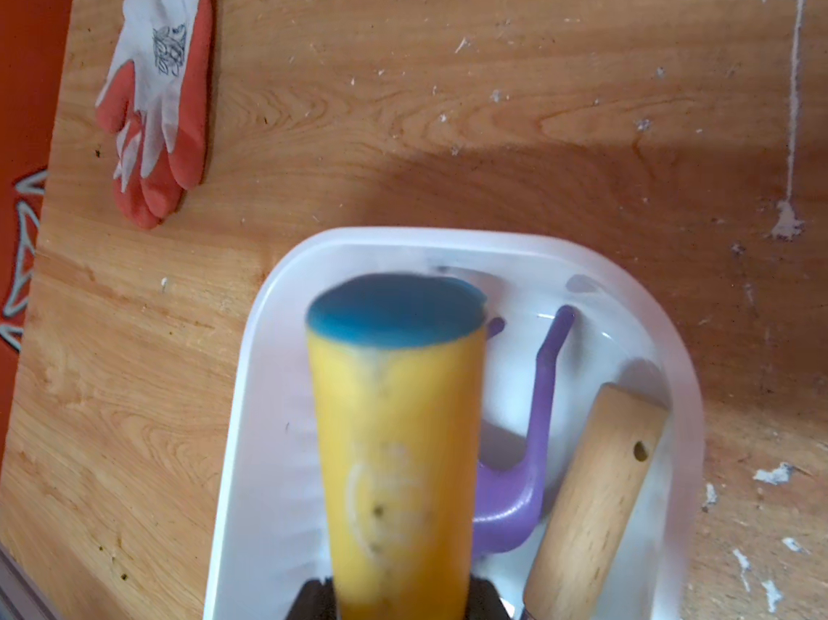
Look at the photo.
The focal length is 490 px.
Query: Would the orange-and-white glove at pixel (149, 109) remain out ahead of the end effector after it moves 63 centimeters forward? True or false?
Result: false
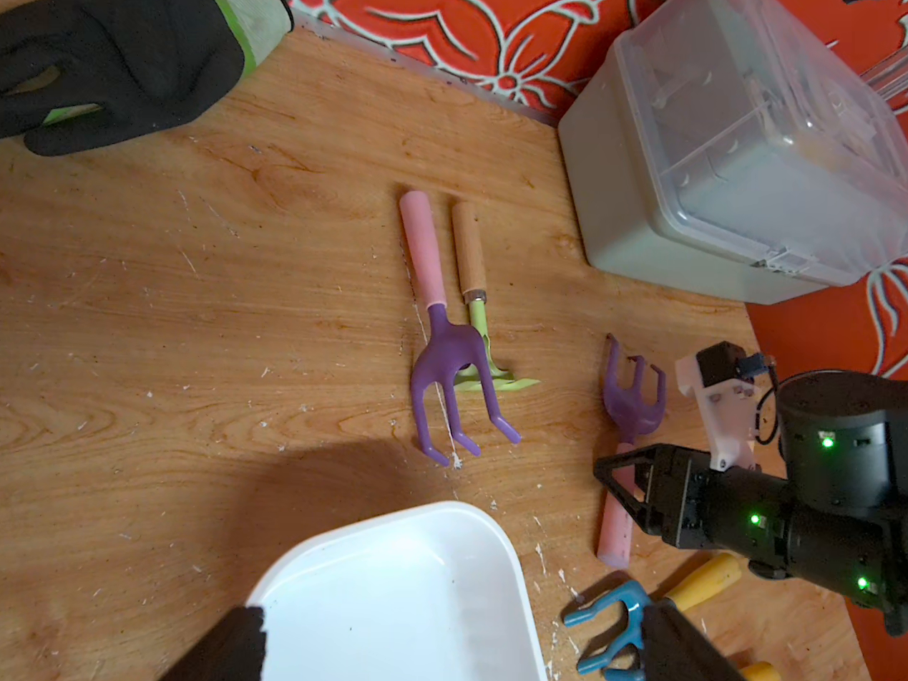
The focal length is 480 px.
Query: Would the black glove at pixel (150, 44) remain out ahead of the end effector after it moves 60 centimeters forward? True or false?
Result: false
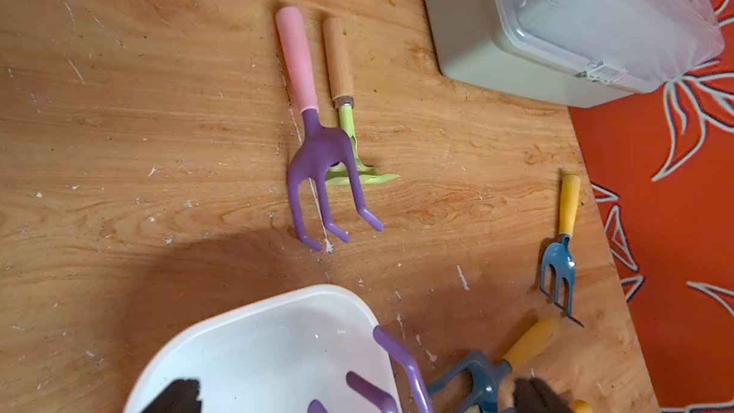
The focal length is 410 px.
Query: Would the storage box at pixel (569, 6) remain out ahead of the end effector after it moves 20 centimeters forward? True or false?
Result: true
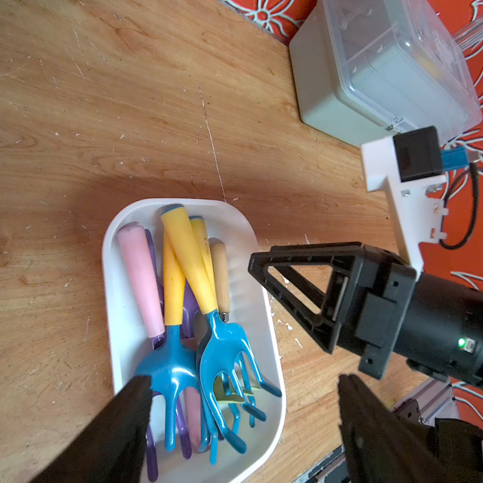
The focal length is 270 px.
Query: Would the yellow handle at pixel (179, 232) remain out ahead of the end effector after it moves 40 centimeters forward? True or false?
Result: false
